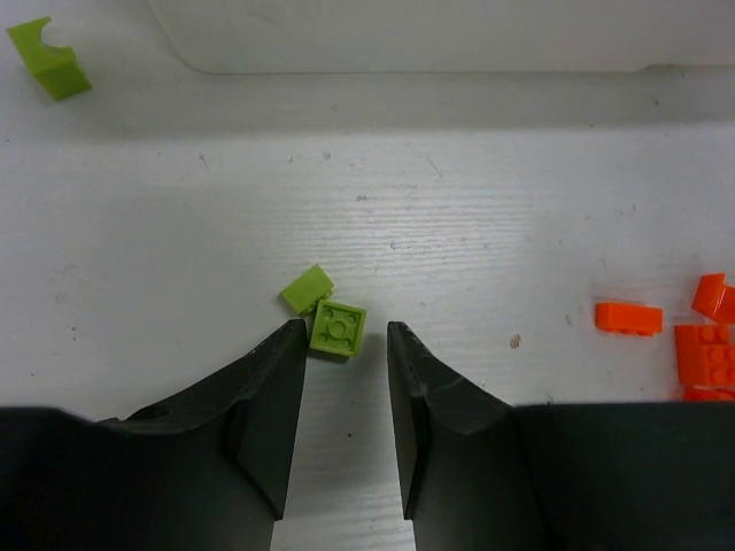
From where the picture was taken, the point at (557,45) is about 0.160 m away.
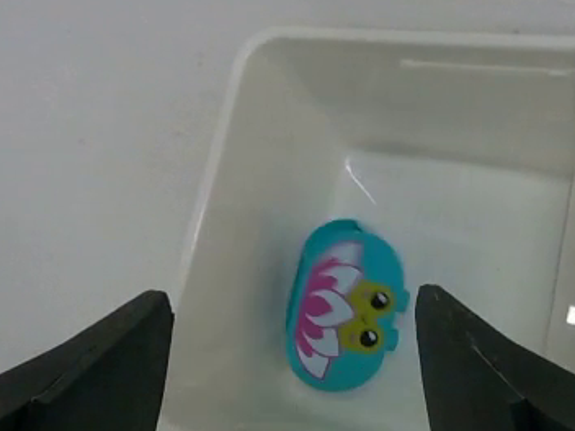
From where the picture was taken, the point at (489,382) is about 0.088 m away.
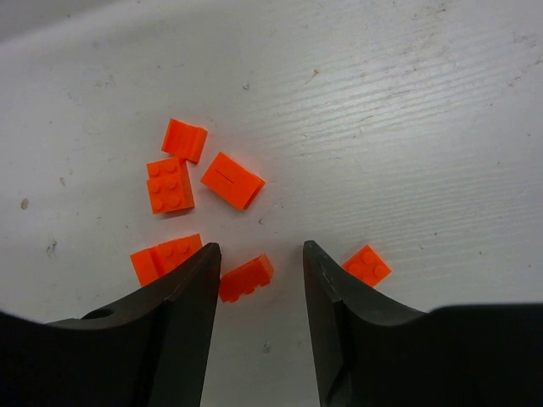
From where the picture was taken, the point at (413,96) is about 0.150 m away.
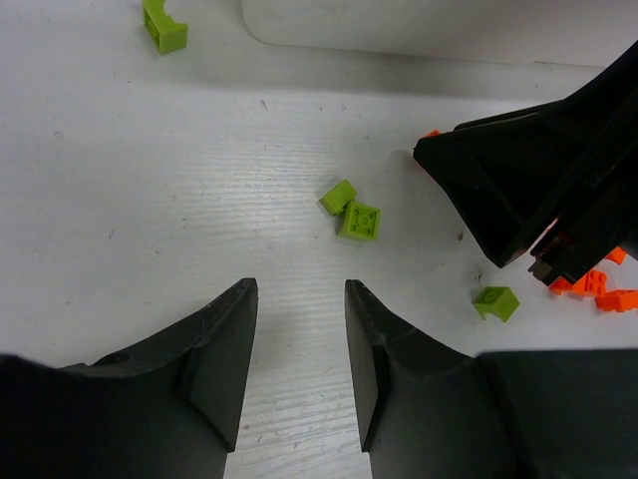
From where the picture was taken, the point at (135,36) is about 0.172 m away.
